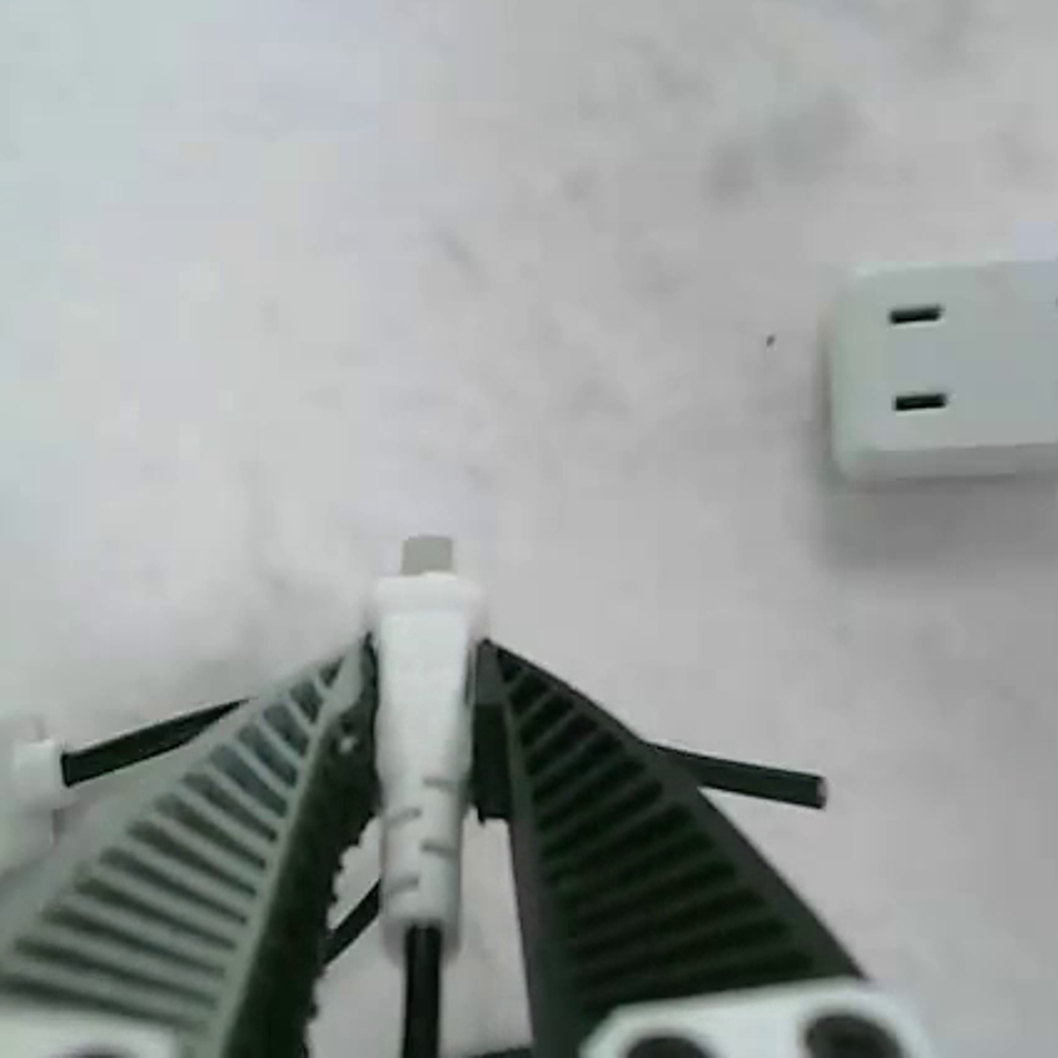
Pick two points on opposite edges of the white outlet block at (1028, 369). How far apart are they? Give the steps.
Physical size ~ 2.9 cm
Edge pixels: (1022, 261), (1035, 472)
Size in the image = sqrt((1035 - 1022)**2 + (472 - 261)**2) = 211 px
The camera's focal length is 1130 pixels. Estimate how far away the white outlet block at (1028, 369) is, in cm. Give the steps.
Depth = focal length * physical size / size in the image = 1130 * 2.9 / 211 = 15.5 cm
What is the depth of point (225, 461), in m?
0.179
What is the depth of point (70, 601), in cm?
18.5
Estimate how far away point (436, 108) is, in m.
0.172
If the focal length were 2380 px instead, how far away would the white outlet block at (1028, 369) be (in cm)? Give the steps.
Depth = focal length * physical size / size in the image = 2380 * 2.9 / 211 = 32.7 cm
